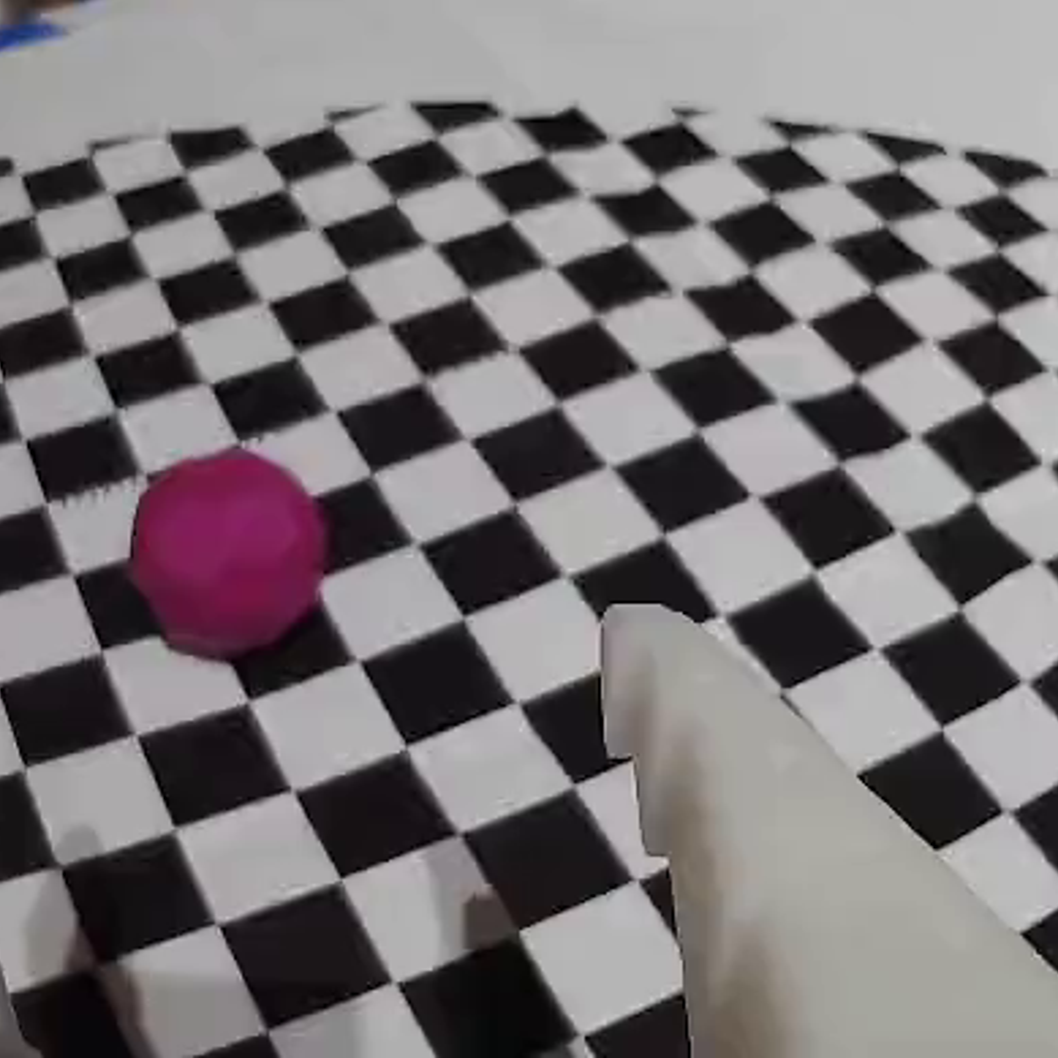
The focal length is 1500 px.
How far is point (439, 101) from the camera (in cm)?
38.7
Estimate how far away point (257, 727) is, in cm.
24.0
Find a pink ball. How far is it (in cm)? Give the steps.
Pixel: (224, 534)
Edges: (180, 466), (280, 634)
Apparent size = sqrt((280 - 180)^2 + (634 - 466)^2) = 196 px
Physical size ≈ 3.2 cm
Depth = focal length * physical size / apparent size = 1500 * 3.2 / 196 = 24.5 cm
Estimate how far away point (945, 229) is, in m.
0.342
